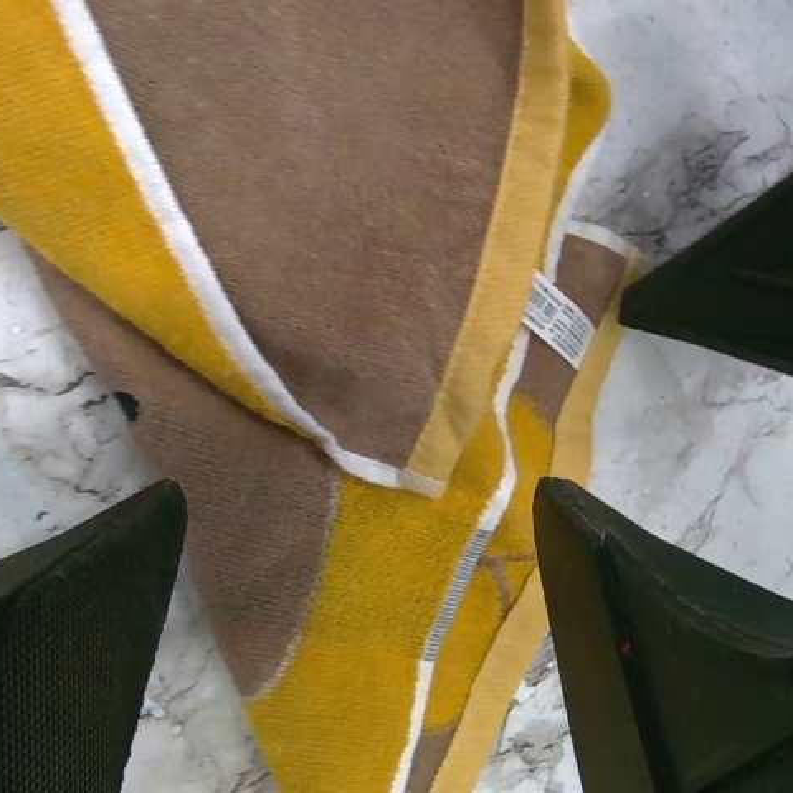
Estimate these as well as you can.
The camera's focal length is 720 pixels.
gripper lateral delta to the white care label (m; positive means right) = 0.06
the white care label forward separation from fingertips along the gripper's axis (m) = 0.09
